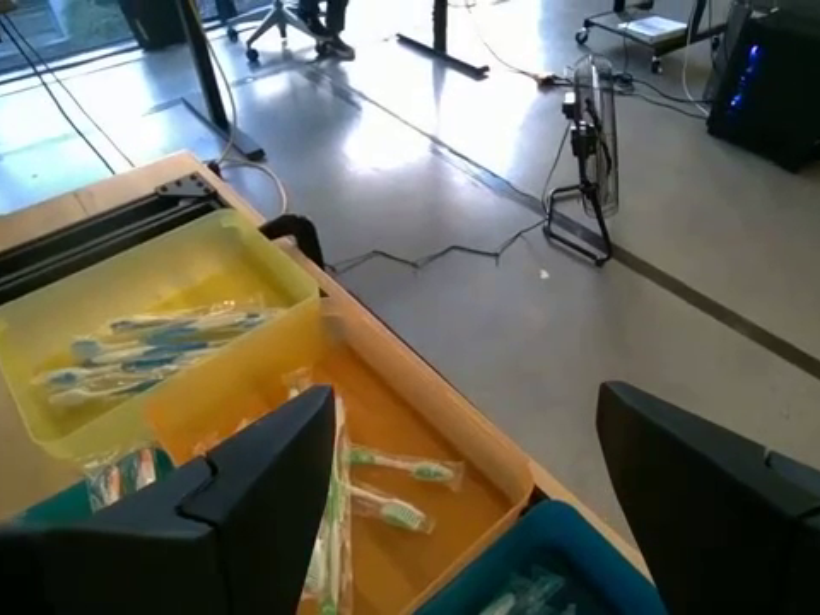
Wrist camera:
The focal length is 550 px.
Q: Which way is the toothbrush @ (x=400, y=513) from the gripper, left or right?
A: Confirmed: left.
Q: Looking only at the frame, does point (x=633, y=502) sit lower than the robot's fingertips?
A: Yes.
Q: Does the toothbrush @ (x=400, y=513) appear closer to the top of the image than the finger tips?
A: No.
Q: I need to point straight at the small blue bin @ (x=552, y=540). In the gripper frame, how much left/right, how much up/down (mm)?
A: It's 76 millimetres to the right and 224 millimetres down.
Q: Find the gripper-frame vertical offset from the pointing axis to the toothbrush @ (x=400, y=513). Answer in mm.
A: For the arm to point straight at the toothbrush @ (x=400, y=513), its up/down shift in the end effector's frame is 234 millimetres down.
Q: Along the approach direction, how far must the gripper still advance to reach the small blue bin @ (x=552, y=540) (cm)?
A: Looks like 20 centimetres.
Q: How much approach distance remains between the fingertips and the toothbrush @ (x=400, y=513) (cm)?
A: 24 centimetres forward.
